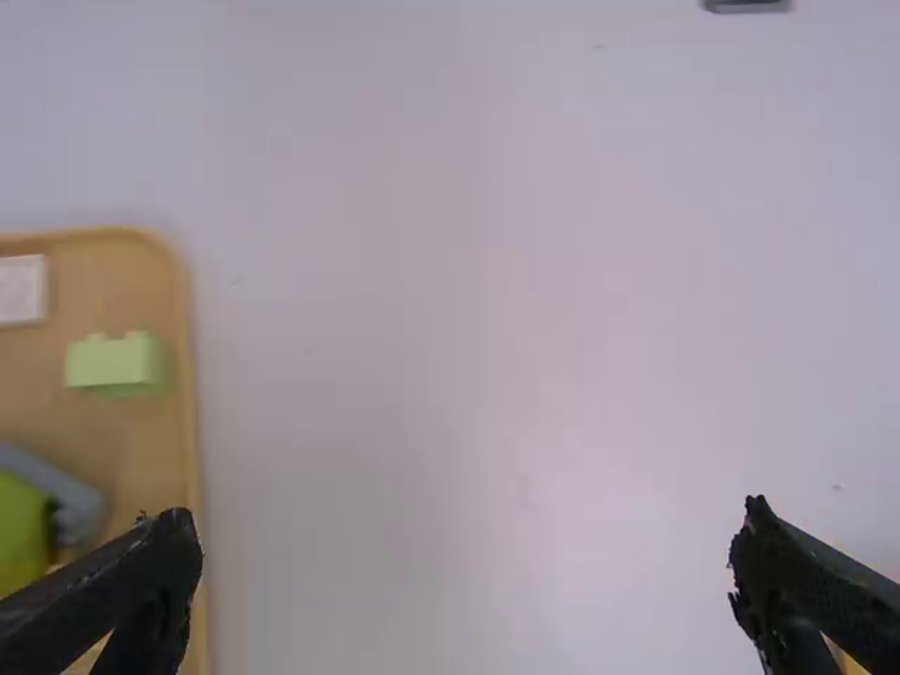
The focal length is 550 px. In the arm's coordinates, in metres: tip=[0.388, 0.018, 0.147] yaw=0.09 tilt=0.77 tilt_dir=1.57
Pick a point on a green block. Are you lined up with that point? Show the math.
Green block: at (120, 369)
Going straight down, the gripper lands at: (433, 527)
Gap right in the picture ≈ -0.138 m
Gap up in the picture ≈ 0.067 m
Picture right, in the arm's axes = (cos(yaw), sin(yaw)) = (cos(0.09), sin(0.09)) = (0.996, 0.090)
Picture up, in the arm's axes = (-sin(yaw), cos(yaw)) = (-0.090, 0.996)
Move = gap right * picture right + gap up * picture up = -0.138 * (0.996, 0.090) + 0.067 * (-0.090, 0.996) = (-0.143, 0.054) m
Goal = tip + move = (0.388, 0.018) + (-0.143, 0.054) = (0.245, 0.072) m
Distance to move = sqrt((-0.143)^2 + 0.054^2) = 0.153 m
Lined up (within 0.02 m)? 0.153 >= 0.02, so no
